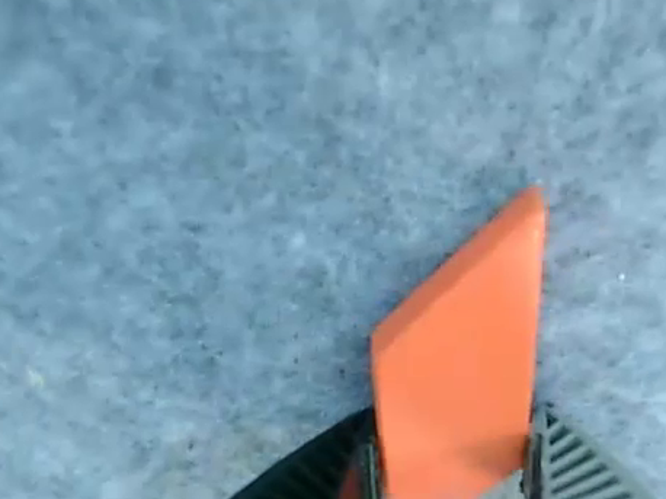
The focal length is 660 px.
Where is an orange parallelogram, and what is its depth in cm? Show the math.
Position in the image: (454, 352)
Edge pixels: (372, 361), (533, 373)
Apparent size = sqrt((533 - 372)^2 + (373 - 361)^2) = 161 px
Physical size: about 2.8 cm
Distance from the camera = focal length * physical size / apparent size = 660 * 2.8 / 161 = 11.5 cm
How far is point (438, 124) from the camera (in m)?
0.093
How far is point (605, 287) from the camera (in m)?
0.108
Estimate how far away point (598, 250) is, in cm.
10.4
